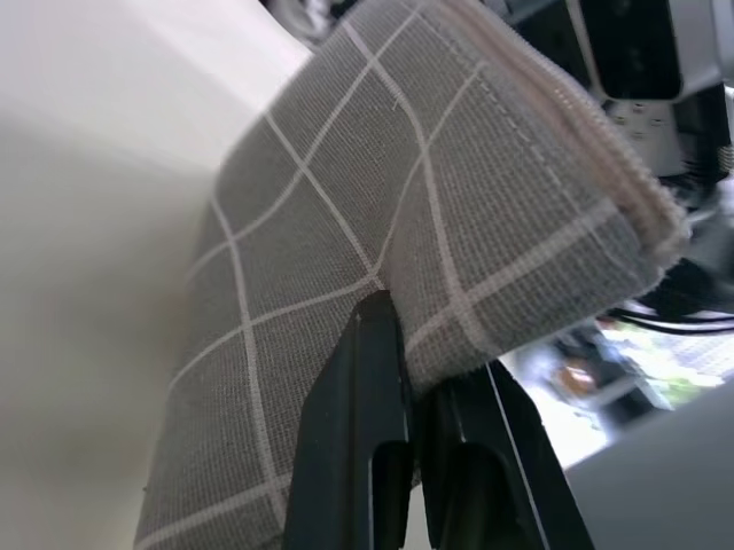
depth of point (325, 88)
It's 137 millimetres away.
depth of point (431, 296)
It's 69 millimetres away.
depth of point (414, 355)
It's 67 millimetres away.
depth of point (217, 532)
It's 85 millimetres away.
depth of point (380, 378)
It's 62 millimetres away.
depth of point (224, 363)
It's 113 millimetres away.
